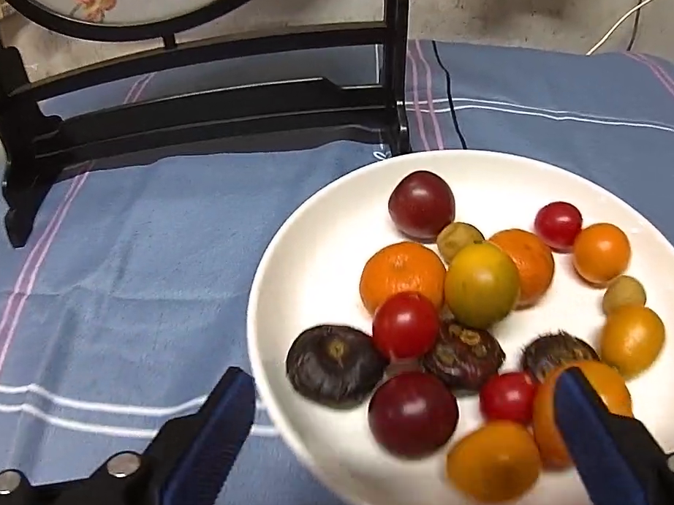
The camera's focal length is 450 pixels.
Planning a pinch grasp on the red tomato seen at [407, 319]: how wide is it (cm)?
2.9 centimeters
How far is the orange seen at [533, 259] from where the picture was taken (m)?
0.235 meters
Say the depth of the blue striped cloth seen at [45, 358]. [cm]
20.8 centimeters
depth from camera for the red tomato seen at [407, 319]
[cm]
19.2 centimeters
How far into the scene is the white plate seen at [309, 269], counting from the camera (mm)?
253 millimeters
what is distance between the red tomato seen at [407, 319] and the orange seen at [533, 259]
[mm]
85 millimeters
